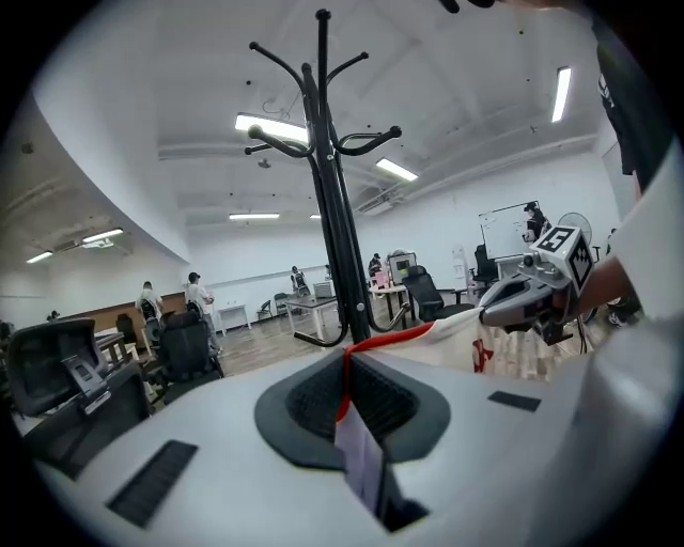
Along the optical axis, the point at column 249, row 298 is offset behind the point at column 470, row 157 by 168 centimeters.
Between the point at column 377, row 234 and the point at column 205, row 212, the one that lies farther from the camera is the point at column 377, row 234.
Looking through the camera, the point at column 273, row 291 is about 482 centimeters away.
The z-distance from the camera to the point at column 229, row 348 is 274 centimeters.
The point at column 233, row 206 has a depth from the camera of 348 centimeters.
